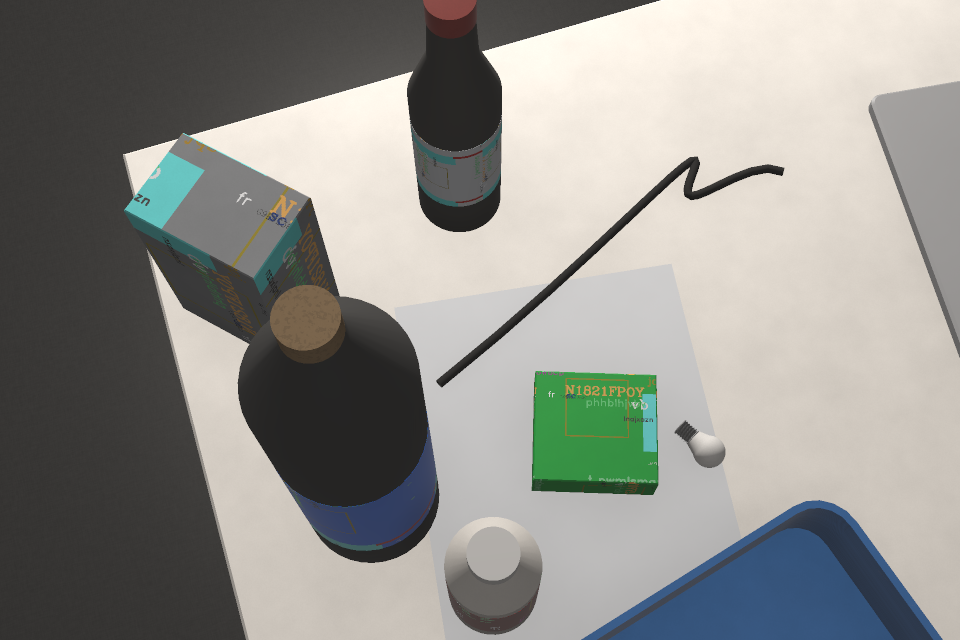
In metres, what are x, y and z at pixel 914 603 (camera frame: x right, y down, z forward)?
(0.256, 0.167, 0.702)

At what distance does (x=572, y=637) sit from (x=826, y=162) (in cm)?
39.7

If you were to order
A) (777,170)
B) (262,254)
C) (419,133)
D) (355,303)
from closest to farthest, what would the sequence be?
(355,303) < (262,254) < (419,133) < (777,170)

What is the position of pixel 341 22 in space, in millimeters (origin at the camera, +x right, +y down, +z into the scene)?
(-238, -512, 2046)

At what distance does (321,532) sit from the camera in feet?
2.373

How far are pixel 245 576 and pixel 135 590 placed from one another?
994mm

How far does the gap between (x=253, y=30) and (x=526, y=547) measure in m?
1.553

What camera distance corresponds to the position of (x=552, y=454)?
769 millimetres

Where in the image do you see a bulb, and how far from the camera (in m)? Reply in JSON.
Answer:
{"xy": [702, 445], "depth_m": 0.780}

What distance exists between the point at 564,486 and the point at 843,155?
0.334 m

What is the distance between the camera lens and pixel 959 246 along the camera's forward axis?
84.3 cm

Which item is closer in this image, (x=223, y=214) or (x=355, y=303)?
(x=355, y=303)

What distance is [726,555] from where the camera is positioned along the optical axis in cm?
71.4

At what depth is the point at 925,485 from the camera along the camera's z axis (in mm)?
790

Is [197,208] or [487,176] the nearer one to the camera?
[197,208]

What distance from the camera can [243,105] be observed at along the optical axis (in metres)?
1.985

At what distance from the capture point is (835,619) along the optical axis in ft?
2.471

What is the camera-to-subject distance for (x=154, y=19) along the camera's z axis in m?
2.052
